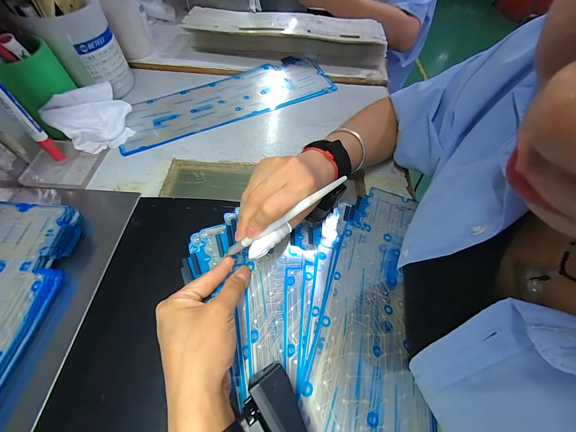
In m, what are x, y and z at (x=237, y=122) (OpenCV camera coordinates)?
(-0.090, -0.167, 0.450)

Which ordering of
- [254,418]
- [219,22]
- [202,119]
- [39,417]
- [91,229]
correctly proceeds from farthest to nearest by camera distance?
[219,22] > [202,119] > [91,229] > [39,417] > [254,418]

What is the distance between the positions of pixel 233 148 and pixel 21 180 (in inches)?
11.95

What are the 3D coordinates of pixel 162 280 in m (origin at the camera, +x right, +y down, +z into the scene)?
(-0.152, 0.078, 0.305)

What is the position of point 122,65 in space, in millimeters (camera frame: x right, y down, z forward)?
(-297, -270, 451)

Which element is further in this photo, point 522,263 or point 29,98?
point 29,98

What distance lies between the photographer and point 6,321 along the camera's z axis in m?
0.245

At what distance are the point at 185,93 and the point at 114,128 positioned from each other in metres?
0.148

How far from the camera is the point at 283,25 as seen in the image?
1.766 ft

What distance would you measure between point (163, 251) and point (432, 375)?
30.7cm

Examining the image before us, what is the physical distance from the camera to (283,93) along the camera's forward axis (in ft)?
1.626

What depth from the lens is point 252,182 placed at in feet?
0.767

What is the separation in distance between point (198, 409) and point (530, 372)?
0.205m

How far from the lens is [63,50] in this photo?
38.0cm

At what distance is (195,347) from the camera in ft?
0.579

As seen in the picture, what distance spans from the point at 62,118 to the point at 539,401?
0.583 m

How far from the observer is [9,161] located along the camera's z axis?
351 mm

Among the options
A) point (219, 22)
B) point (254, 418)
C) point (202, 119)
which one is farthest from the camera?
point (219, 22)

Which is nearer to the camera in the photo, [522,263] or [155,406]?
[522,263]

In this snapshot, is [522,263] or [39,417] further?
[39,417]

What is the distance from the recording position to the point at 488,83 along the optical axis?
213mm

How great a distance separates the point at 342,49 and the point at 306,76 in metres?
0.096

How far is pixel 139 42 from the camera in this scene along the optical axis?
52.3cm
